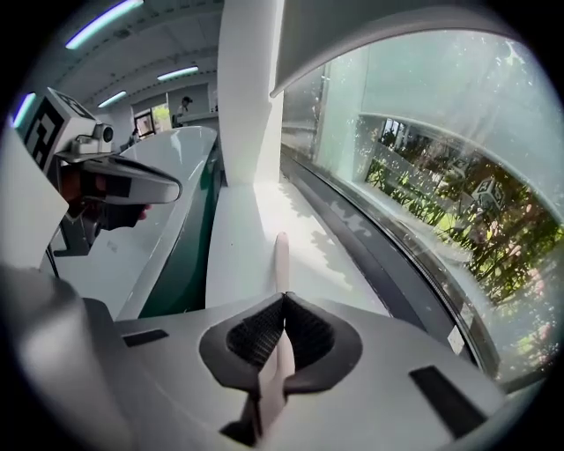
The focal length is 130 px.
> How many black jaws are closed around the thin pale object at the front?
There are two black jaws.
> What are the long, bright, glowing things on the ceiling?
Ceiling lights
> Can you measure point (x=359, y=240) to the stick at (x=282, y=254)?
151 millimeters
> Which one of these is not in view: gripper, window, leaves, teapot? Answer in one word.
Teapot
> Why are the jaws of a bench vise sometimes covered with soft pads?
Soft pads keep the hard jaws from scratching or denting the piece being held.
